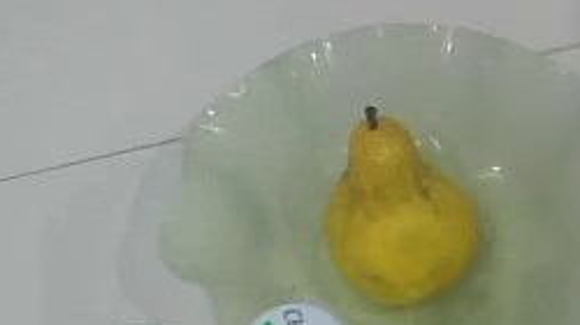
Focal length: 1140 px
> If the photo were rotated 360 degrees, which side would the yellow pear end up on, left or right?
right
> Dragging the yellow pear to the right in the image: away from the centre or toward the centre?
away from the centre
